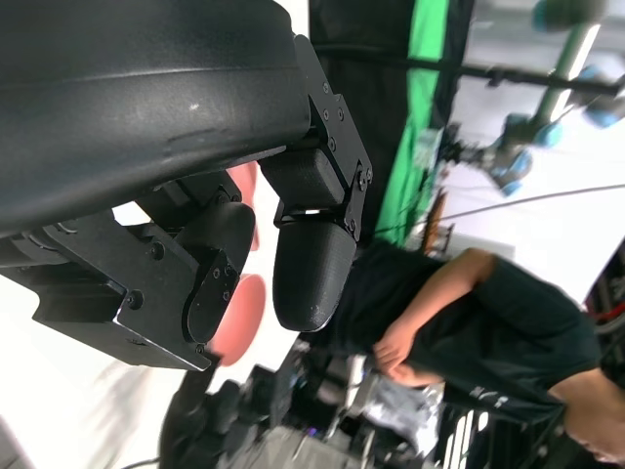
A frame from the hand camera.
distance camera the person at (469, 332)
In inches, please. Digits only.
36.3
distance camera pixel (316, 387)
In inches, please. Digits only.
85.6
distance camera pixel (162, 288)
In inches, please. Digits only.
3.6
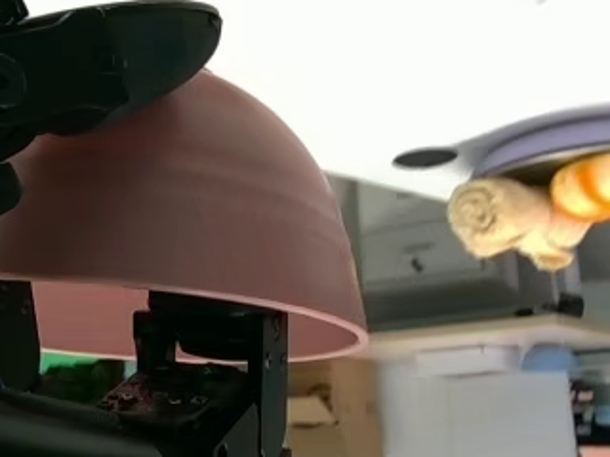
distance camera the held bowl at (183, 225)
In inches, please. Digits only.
5.0
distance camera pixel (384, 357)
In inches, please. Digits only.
83.2
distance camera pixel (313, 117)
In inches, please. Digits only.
23.8
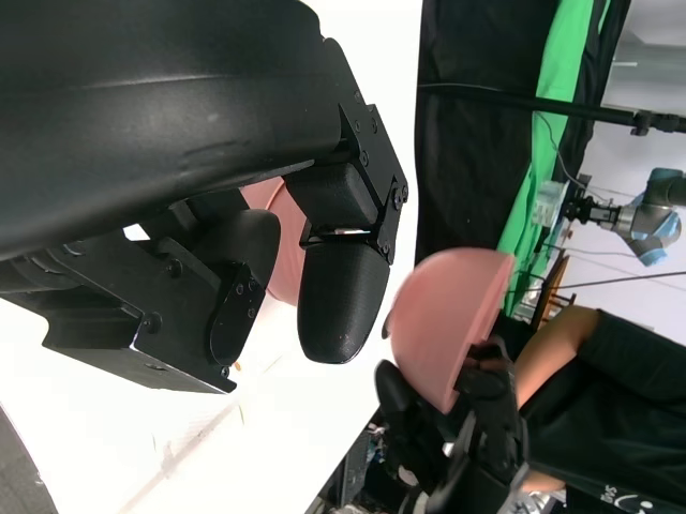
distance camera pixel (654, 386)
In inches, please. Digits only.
30.4
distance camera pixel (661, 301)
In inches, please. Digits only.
72.2
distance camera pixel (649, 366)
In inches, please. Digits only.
30.6
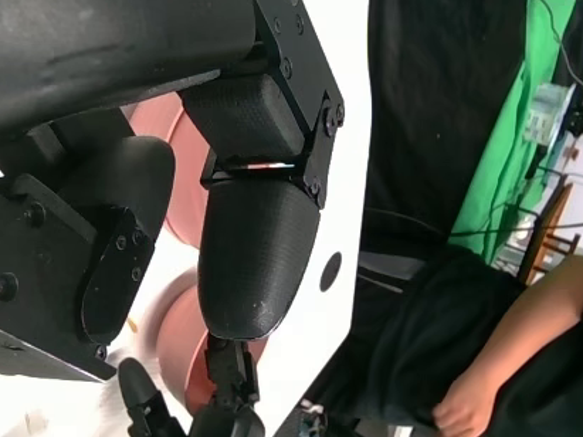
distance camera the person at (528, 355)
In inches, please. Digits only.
35.2
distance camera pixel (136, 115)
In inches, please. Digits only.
13.1
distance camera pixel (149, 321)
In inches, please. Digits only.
17.3
